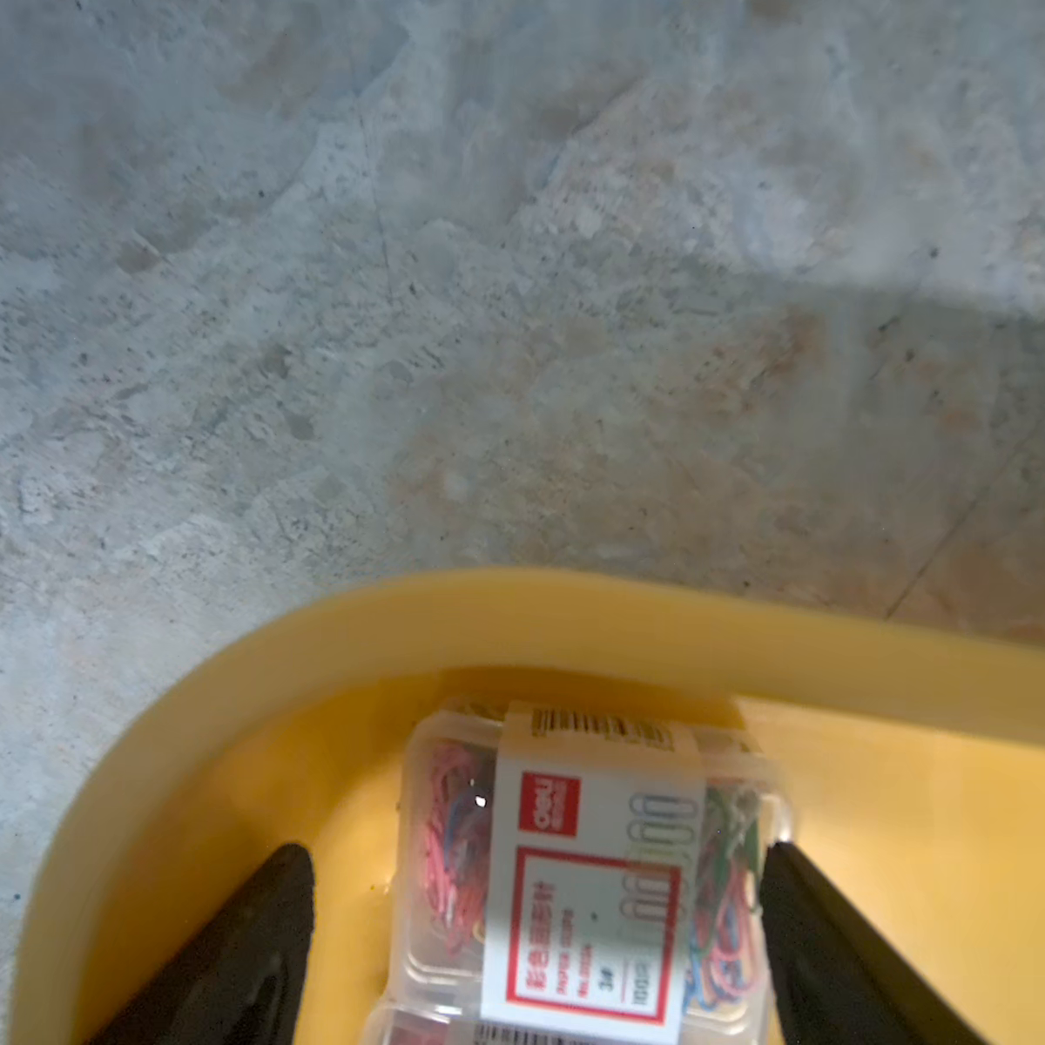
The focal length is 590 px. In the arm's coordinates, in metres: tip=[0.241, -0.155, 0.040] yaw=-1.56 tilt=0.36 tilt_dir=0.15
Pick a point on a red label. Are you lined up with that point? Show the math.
Red label: pixel (546, 792)
Where the gripper would land: (534, 844)
Error right in the picture ≈ 0.002 m
Error up in the picture ≈ 0.009 m
Picture right, in the arm's axes = (cos(yaw), sin(yaw)) = (cos(-1.56), sin(-1.56)) = (0.011, -1.000)
Picture up, in the arm's axes = (-sin(yaw), cos(yaw)) = (1.000, 0.011)
Move = error right × picture right + error up × picture up = 0.002 × (0.011, -1.000) + 0.009 × (1.000, 0.011) = (0.009, -0.002) m
New position = tip + move = (0.241, -0.155) + (0.009, -0.002) = (0.250, -0.157) m
Distance to move = √(0.009² + (-0.002)²) = 0.009 m
Lined up (within 0.02 m)? 0.009 < 0.02, so yes
